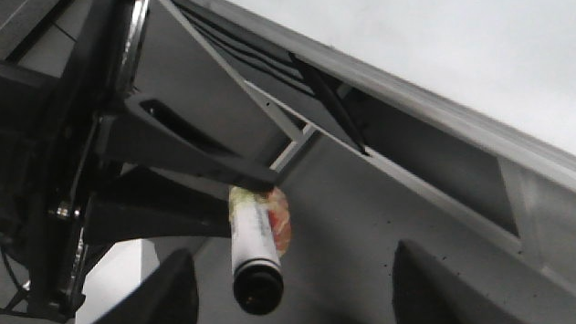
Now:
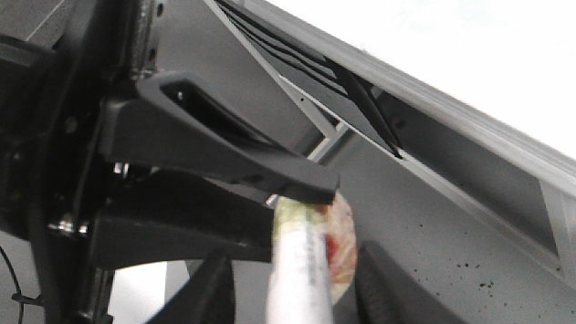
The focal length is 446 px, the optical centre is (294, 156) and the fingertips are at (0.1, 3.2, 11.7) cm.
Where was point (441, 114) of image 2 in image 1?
[407, 102]
